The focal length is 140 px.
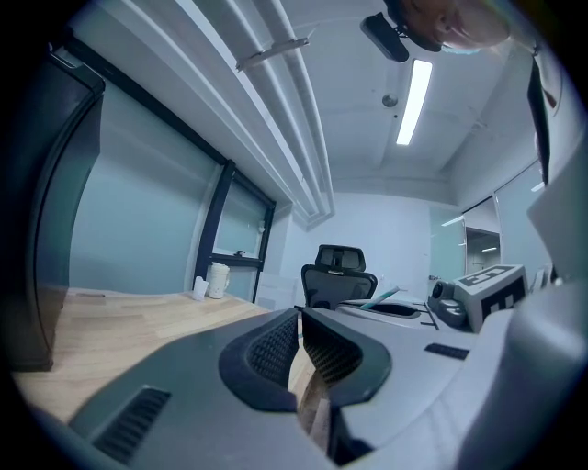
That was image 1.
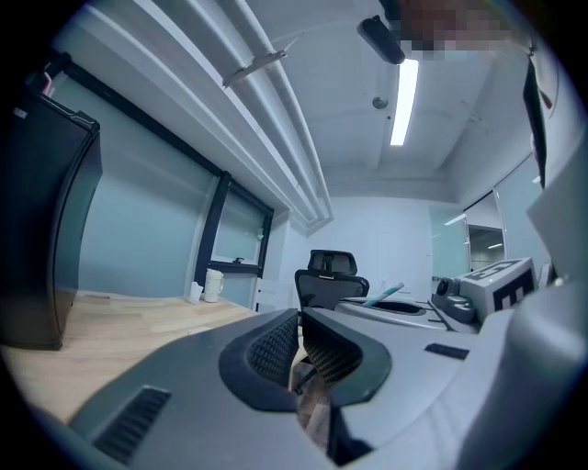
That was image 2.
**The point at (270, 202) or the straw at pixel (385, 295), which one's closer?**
The straw at pixel (385, 295).

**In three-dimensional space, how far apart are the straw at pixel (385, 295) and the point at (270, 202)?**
180cm.

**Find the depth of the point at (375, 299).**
12cm.

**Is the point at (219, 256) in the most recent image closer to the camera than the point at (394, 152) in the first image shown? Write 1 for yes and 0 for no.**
1

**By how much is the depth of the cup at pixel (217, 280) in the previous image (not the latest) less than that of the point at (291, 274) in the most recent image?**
148cm.

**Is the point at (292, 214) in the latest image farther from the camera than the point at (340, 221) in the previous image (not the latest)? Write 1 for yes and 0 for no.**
0

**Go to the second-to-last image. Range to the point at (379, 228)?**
233cm.

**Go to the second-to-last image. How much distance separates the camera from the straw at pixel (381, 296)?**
13cm.

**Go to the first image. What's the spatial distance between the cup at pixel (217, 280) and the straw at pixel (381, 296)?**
74cm.

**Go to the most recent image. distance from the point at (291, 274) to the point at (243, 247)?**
91cm.

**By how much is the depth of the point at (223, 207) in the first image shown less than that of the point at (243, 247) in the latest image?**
38cm.

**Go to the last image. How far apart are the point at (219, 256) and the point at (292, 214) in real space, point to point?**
118cm.

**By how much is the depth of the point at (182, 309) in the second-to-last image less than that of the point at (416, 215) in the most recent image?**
169cm.

